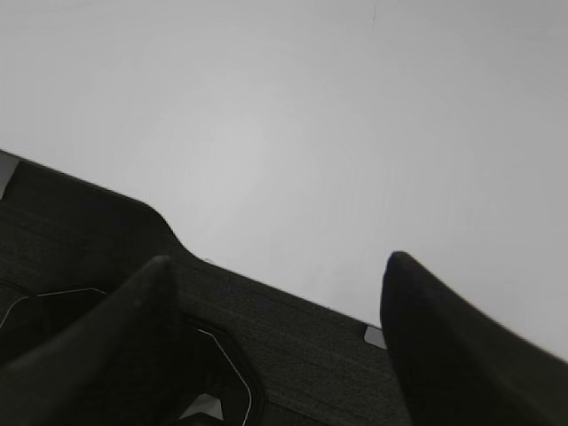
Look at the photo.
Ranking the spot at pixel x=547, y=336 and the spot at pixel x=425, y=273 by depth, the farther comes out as the spot at pixel x=547, y=336.
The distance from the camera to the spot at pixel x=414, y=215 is 31 cm.
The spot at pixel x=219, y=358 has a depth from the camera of 83 cm.
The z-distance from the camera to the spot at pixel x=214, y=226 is 31 cm.
